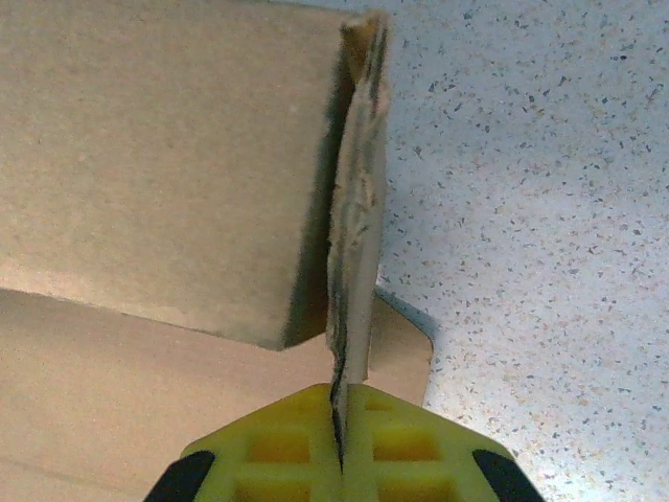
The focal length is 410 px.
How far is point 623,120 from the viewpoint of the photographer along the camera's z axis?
0.193 m

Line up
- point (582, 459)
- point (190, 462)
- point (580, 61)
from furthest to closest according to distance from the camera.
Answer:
point (582, 459)
point (580, 61)
point (190, 462)

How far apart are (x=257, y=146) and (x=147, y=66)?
2.1 centimetres

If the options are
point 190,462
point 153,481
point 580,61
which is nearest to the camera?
point 190,462

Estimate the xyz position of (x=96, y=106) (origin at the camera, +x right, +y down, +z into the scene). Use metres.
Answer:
(-0.037, -0.023, 0.062)

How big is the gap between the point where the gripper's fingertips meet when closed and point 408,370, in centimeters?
13.5

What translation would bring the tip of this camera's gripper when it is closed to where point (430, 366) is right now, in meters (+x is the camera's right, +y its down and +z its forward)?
(0.049, 0.025, 0.125)

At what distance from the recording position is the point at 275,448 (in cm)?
7.2

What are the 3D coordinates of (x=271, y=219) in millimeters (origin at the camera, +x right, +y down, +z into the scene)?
(-10, -5, 62)

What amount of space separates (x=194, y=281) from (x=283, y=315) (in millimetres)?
14

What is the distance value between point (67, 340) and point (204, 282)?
9.62 inches

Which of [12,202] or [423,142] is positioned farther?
[423,142]

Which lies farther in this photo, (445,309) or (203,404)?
(203,404)

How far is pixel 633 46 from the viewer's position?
7.42 inches

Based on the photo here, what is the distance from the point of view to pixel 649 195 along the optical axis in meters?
0.195

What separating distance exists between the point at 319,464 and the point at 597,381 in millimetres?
205

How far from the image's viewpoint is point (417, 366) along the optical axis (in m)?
0.218

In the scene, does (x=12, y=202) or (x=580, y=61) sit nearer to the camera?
(x=12, y=202)

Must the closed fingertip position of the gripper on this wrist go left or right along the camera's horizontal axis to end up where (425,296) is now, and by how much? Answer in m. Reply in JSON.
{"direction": "right", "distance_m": 0.046}

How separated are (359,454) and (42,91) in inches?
2.93

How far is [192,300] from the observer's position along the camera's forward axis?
6.1cm

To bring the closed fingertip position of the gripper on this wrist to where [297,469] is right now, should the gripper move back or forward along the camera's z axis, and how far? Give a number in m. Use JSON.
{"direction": "back", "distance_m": 0.034}

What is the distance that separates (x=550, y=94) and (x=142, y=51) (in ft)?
0.639

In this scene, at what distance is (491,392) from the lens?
0.713 feet

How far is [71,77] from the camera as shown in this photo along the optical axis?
0.062 meters

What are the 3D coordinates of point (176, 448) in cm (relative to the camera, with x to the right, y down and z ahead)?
(-9.8, 11.8, 24.9)

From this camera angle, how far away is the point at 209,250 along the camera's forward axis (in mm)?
61
